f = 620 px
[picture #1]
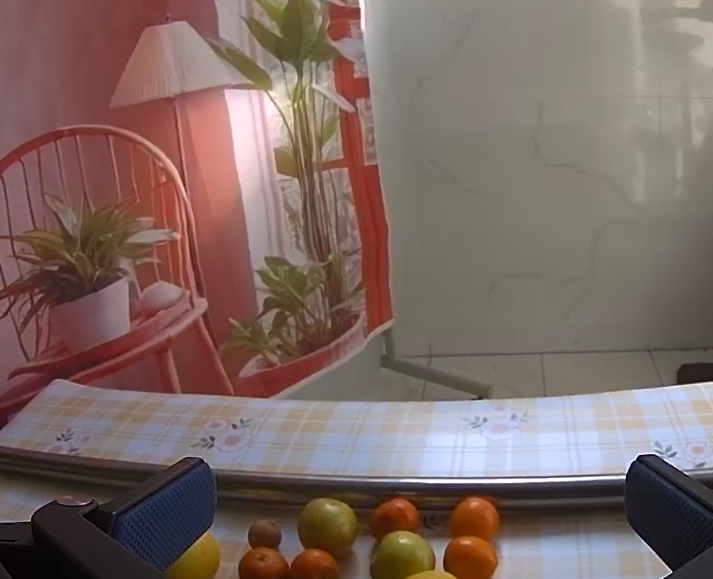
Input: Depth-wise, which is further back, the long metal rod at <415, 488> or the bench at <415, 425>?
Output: the bench
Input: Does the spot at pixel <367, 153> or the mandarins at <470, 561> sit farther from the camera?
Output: the spot at pixel <367, 153>
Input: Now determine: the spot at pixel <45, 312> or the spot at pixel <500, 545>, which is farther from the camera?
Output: the spot at pixel <45, 312>
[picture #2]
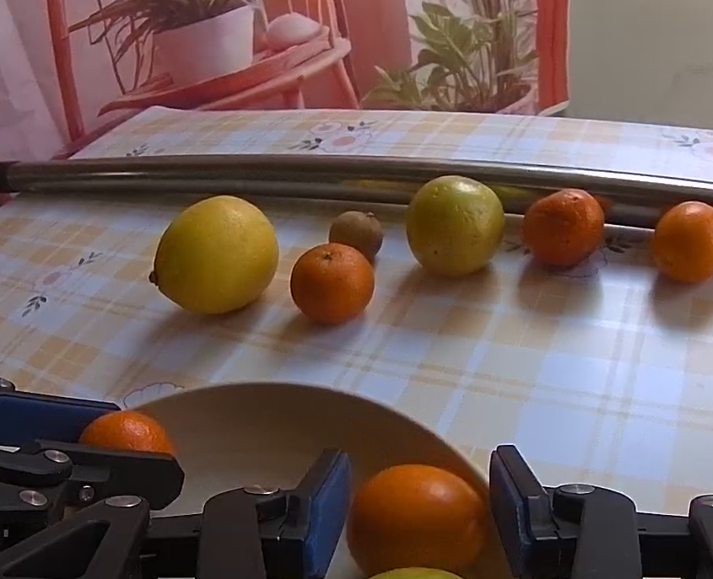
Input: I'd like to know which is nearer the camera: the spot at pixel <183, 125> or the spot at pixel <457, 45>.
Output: the spot at pixel <183, 125>
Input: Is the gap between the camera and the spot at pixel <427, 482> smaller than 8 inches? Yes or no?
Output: yes
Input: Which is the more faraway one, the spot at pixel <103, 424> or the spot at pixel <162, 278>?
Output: the spot at pixel <162, 278>
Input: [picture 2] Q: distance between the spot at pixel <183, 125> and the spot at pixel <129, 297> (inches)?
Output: 11.7 inches
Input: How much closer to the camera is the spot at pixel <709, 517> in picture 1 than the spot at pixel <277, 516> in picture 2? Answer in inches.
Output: 0.8 inches
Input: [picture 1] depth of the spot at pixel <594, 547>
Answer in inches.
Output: 16.5 inches
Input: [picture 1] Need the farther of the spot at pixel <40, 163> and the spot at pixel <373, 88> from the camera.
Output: the spot at pixel <373, 88>
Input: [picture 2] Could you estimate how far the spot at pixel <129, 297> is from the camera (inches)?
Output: 13.6 inches
